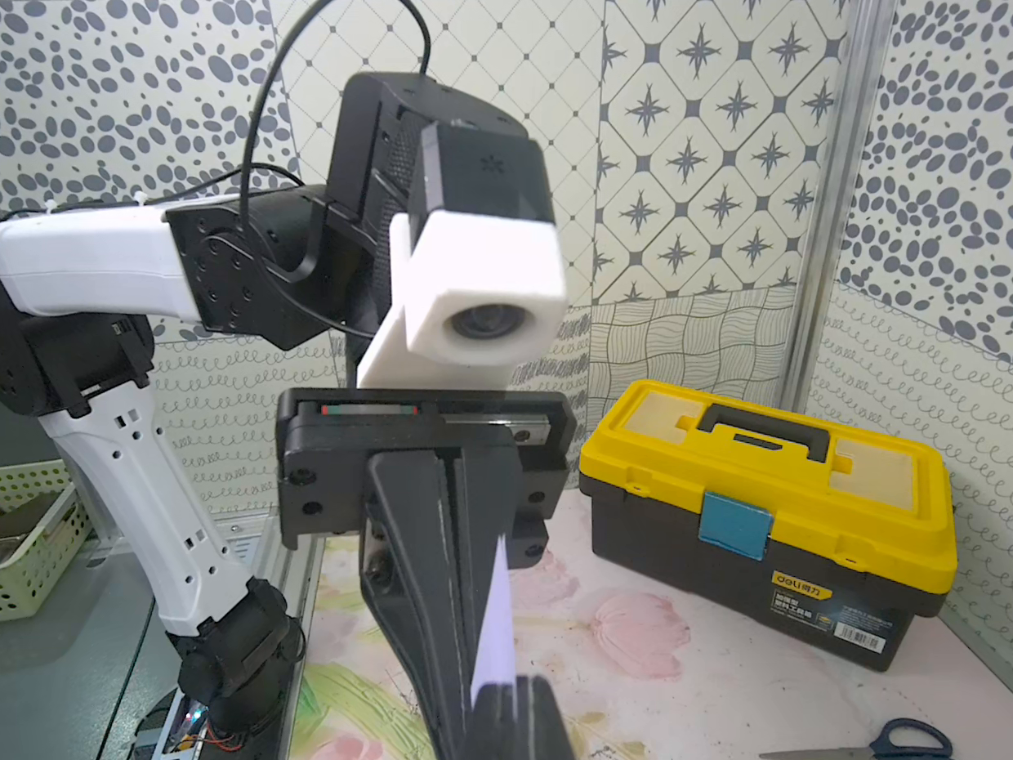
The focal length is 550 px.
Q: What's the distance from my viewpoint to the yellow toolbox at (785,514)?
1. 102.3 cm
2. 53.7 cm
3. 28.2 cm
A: 2
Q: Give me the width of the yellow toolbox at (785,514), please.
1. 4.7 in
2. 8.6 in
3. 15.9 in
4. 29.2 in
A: 2
